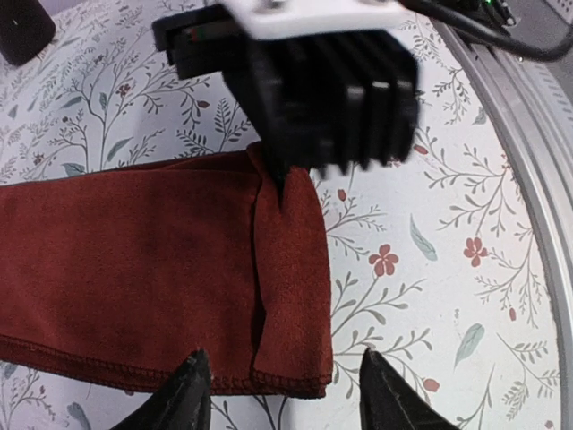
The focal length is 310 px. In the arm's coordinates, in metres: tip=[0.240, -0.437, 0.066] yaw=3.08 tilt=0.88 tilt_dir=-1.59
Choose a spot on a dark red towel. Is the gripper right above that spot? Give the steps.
Dark red towel: at (134, 268)
Spot straight below the gripper: (290, 359)
Error right in the image ≈ -0.091 m
Error up in the image ≈ 0.045 m
Image right, in the arm's axes = (cos(yaw), sin(yaw)) = (cos(3.08), sin(3.08)) = (-0.998, 0.062)
Image up, in the arm's axes = (-sin(yaw), cos(yaw)) = (-0.062, -0.998)
Move = error right × image right + error up × image up = -0.091 × (-0.998, 0.062) + 0.045 × (-0.062, -0.998) = (0.088, -0.051) m
New position = tip + move = (0.240, -0.437) + (0.088, -0.051) = (0.328, -0.488) m
Distance to move = √(0.088² + (-0.051)²) = 0.102 m
Lined up (within 0.02 m)? 0.102 ≥ 0.02, so no
